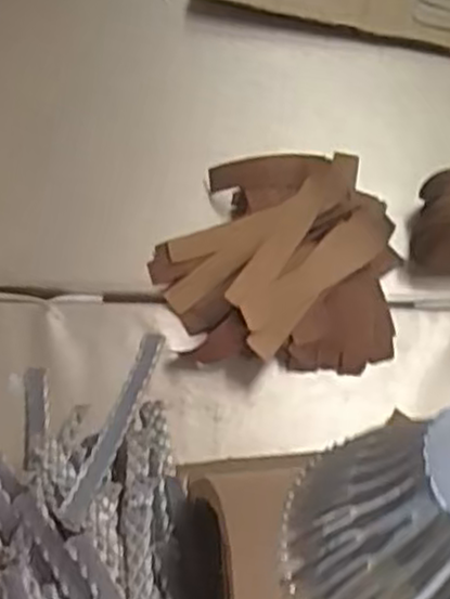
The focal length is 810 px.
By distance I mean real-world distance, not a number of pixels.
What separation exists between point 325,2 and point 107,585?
0.450m

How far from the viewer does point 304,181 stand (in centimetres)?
50.9

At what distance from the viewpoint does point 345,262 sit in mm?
487

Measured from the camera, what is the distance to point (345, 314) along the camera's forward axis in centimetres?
48.4

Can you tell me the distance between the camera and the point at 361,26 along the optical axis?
0.618 meters

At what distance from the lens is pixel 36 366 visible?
46.9 centimetres

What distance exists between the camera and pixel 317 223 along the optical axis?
19.61 inches

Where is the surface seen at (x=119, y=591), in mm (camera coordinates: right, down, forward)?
(-50, 138, 381)

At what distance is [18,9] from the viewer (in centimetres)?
70.2

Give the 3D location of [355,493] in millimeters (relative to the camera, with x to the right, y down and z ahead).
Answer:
(32, 48, 203)

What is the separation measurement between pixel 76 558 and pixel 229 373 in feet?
0.471

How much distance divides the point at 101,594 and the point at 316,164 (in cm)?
28.8

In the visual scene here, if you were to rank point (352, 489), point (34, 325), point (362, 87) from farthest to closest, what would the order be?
1. point (362, 87)
2. point (34, 325)
3. point (352, 489)

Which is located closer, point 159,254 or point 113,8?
point 159,254

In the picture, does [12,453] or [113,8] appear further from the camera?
[113,8]

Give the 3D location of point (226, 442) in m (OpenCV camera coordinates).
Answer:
(0.000, 0.081, 0.458)

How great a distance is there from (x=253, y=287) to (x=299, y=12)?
0.846ft

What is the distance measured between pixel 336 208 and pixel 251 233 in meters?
0.055

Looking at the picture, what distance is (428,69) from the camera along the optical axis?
0.623 metres

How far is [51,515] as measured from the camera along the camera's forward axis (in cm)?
40.6

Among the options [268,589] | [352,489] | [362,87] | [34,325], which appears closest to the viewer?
[352,489]

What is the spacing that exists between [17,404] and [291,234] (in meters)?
0.191

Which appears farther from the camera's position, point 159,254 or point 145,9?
point 145,9
